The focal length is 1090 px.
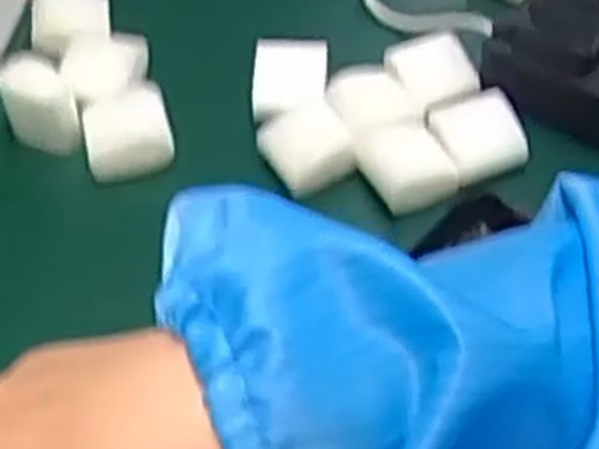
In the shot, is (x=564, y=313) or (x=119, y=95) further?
(x=119, y=95)

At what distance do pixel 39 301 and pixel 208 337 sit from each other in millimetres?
213

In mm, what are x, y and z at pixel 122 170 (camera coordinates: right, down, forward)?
(-77, -24, 492)

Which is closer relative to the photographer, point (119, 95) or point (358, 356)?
point (358, 356)

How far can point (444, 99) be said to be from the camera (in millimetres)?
496

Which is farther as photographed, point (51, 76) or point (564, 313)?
point (51, 76)

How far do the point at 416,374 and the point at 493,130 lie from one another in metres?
0.222

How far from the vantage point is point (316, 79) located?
0.503 metres

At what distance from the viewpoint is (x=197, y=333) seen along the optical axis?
0.906 feet

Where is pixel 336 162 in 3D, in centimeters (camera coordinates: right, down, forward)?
(1.6, -2.7, 47.7)

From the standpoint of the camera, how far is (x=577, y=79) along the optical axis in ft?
1.557

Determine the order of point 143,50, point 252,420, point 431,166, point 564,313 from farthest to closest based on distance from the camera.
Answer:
point 143,50
point 431,166
point 564,313
point 252,420

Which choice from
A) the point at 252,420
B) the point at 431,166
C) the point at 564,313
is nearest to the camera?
the point at 252,420

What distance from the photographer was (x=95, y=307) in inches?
18.70

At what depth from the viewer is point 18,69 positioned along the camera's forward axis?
49.8cm

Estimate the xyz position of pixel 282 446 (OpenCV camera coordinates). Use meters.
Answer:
(-0.004, 0.053, 0.264)

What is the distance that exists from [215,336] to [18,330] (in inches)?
8.32

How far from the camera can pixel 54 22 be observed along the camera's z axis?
53.9 cm

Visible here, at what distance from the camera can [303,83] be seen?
50.3cm

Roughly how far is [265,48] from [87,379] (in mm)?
249

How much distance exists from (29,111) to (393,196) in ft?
0.546

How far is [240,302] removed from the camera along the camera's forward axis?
0.267 metres

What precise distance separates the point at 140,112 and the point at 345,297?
23.8cm
